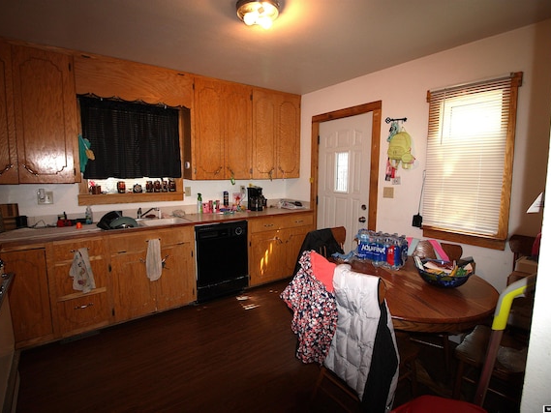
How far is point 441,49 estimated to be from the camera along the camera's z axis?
252cm

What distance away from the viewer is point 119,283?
2.51 metres

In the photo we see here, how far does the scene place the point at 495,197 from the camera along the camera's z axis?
230cm

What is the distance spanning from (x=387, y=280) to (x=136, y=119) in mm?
2890

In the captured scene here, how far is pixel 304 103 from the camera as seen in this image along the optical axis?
3998 millimetres

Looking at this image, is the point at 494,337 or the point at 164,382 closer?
the point at 494,337

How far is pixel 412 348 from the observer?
5.27ft

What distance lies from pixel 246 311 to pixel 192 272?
2.36 ft

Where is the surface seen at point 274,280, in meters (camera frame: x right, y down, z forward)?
(-0.02, 0.98, 3.63)

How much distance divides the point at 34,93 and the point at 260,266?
9.24 ft

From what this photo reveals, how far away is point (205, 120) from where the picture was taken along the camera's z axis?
3.22 metres

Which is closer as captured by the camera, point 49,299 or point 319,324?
point 319,324

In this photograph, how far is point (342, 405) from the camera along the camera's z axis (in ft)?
5.23

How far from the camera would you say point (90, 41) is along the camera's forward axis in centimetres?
224

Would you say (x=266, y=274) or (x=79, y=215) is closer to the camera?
(x=79, y=215)

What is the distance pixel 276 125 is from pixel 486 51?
232 centimetres

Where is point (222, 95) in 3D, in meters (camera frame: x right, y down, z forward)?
(-0.66, -1.36, 3.32)

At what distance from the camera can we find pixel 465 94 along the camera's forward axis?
7.87 feet

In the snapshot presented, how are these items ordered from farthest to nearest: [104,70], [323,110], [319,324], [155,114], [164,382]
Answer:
[323,110], [155,114], [104,70], [164,382], [319,324]

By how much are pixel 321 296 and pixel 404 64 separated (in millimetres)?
2562

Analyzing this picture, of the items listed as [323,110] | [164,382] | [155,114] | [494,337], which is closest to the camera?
[494,337]

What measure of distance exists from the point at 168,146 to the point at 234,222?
3.92 feet

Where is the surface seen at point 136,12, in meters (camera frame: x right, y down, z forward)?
(-0.96, -1.33, 1.84)
